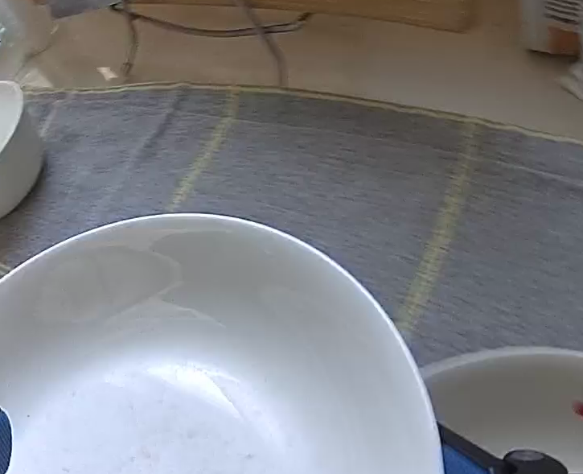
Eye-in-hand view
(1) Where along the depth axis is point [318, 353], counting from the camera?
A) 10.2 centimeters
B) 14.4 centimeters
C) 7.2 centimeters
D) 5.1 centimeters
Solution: B
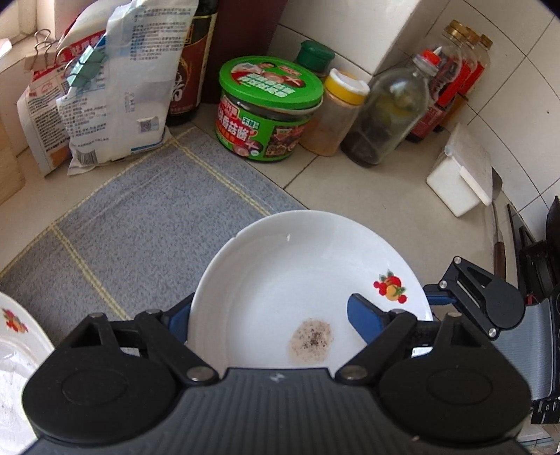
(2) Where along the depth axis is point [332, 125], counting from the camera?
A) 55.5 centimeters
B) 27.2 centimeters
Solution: B
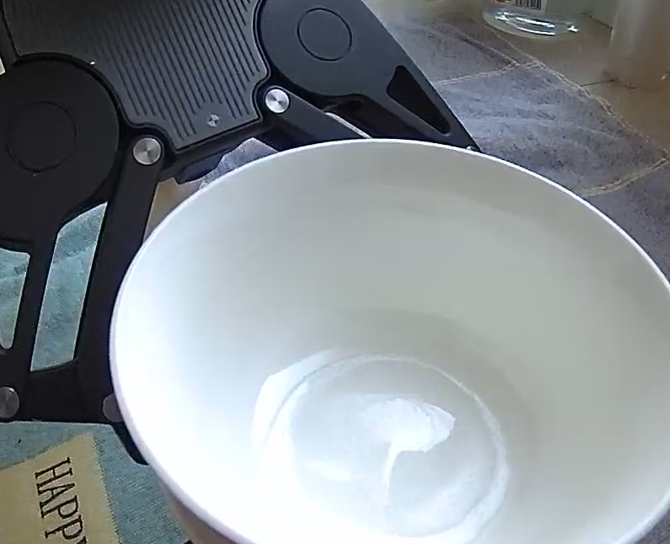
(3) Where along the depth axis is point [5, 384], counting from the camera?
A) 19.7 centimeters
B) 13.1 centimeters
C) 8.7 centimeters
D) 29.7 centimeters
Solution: B
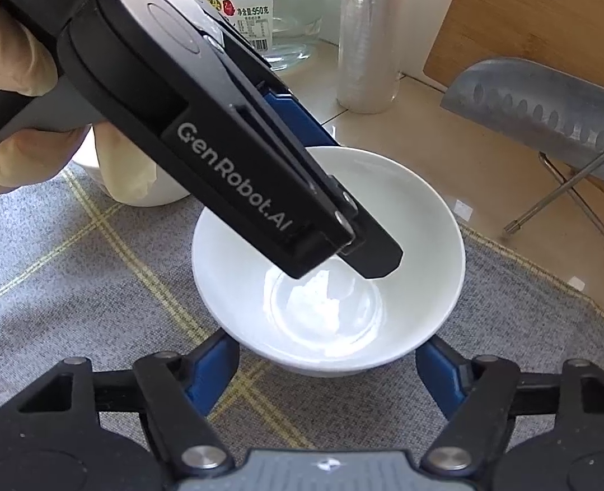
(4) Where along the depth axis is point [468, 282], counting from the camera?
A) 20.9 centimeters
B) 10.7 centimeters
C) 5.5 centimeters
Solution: A
